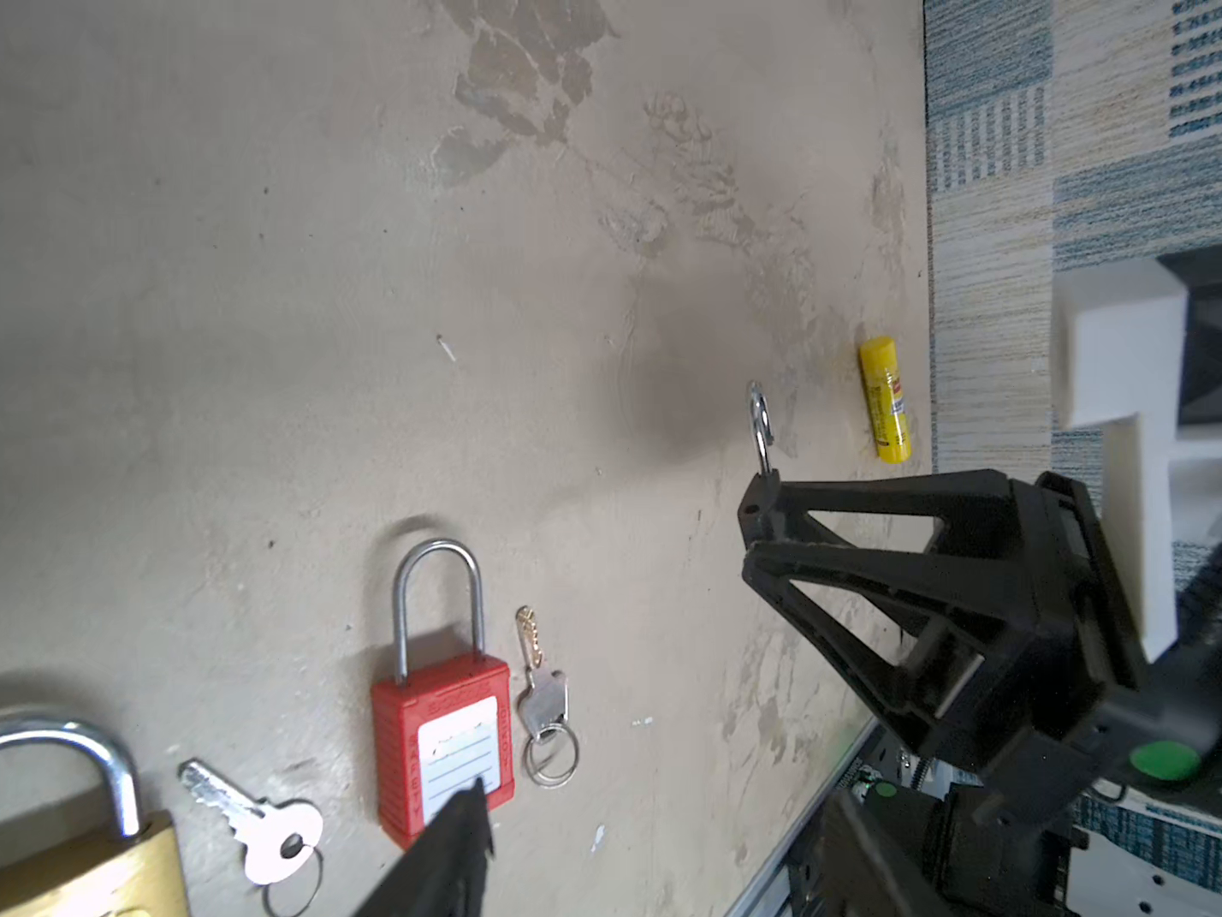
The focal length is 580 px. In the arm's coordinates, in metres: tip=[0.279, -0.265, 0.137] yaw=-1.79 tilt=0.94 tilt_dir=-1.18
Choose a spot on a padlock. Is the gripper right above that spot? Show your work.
Padlock: at (441, 708)
Going straight down, the gripper lands at: (344, 682)
Gap right in the image: about 0.020 m
Gap up in the image: about -0.008 m
Image right, in the arm's axes = (cos(yaw), sin(yaw)) = (cos(-1.79), sin(-1.79)) = (-0.217, -0.976)
Image up, in the arm's axes = (-sin(yaw), cos(yaw)) = (0.976, -0.217)
Move = gap right * image right + gap up * image up = 0.020 * (-0.217, -0.976) + (-0.008) * (0.976, -0.217) = (-0.012, -0.018) m
New position = tip + move = (0.279, -0.265) + (-0.012, -0.018) = (0.267, -0.283) m
Distance to move = sqrt((-0.012)^2 + (-0.018)^2) = 0.022 m
Lined up (within 0.02 m)? 0.022 >= 0.02, so no
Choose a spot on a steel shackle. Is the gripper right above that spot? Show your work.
Steel shackle: at (18, 729)
Going straight down, the gripper lands at: (344, 682)
Gap right in the image: about -0.067 m
Gap up in the image: about 0.008 m (as if seen from straight overhead; perspective puts the point's pixel below the landing spot)
Image right, in the arm's axes = (cos(yaw), sin(yaw)) = (cos(-1.79), sin(-1.79)) = (-0.217, -0.976)
Image up, in the arm's axes = (-sin(yaw), cos(yaw)) = (0.976, -0.217)
Move = gap right * image right + gap up * image up = -0.067 * (-0.217, -0.976) + 0.008 * (0.976, -0.217) = (0.022, 0.064) m
New position = tip + move = (0.279, -0.265) + (0.022, 0.064) = (0.301, -0.201) m
Distance to move = sqrt(0.022^2 + 0.064^2) = 0.068 m
Lined up (within 0.02 m)? 0.068 >= 0.02, so no
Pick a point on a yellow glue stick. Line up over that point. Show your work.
Yellow glue stick: at (880, 366)
Going straight down, the gripper lands at: (344, 682)
Gap right in the image: about 0.382 m
Gap up in the image: about 0.154 m
Image right, in the arm's axes = (cos(yaw), sin(yaw)) = (cos(-1.79), sin(-1.79)) = (-0.217, -0.976)
Image up, in the arm's axes = (-sin(yaw), cos(yaw)) = (0.976, -0.217)
Move = gap right * image right + gap up * image up = 0.382 * (-0.217, -0.976) + 0.154 * (0.976, -0.217) = (0.067, -0.406) m
New position = tip + move = (0.279, -0.265) + (0.067, -0.406) = (0.346, -0.671) m
Distance to move = sqrt(0.067^2 + (-0.406)^2) = 0.411 m
Lined up before the move (within 0.02 m)? 0.411 >= 0.02, so no
